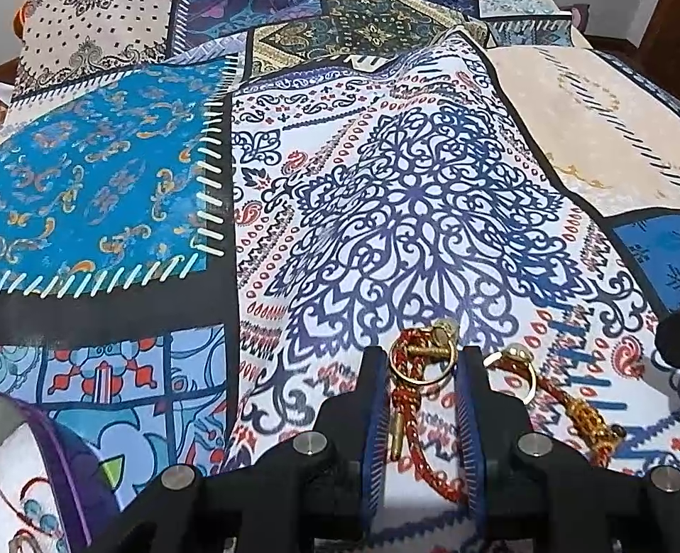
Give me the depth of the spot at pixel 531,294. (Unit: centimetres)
I'd say 13.8 cm.
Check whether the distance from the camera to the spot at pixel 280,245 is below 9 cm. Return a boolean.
false
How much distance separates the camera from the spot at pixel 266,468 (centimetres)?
The camera is 7.7 cm from the spot at pixel 266,468.
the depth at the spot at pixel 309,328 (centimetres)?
It's roughly 13.5 cm from the lens.
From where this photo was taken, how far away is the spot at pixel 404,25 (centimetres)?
The camera is 38.2 cm from the spot at pixel 404,25.
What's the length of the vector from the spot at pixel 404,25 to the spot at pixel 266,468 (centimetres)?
It comes to 42.4 cm.
